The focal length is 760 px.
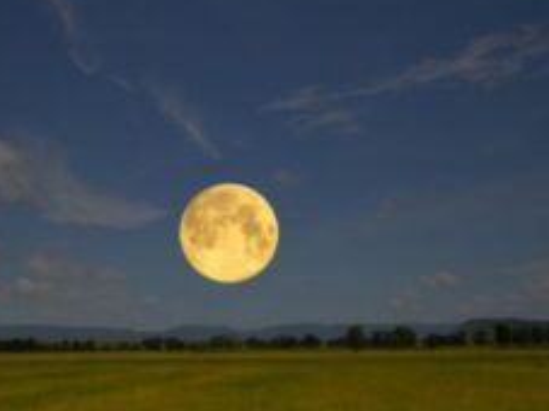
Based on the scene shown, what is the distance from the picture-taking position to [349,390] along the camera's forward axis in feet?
112

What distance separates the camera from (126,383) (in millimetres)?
42051

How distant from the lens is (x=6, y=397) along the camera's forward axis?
3157cm

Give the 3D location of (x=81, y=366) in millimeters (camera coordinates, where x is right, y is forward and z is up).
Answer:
(-18932, 71021, -15855)

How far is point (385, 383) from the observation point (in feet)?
129

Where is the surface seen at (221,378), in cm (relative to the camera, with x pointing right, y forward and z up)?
(-350, 4642, -1096)

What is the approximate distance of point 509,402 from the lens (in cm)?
2725

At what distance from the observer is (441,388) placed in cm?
3536

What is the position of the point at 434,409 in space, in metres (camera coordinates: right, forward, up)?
(4.96, 24.42, -6.64)

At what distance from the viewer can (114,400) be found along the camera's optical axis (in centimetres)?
2961

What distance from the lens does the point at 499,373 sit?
160 ft

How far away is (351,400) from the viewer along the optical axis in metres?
28.6
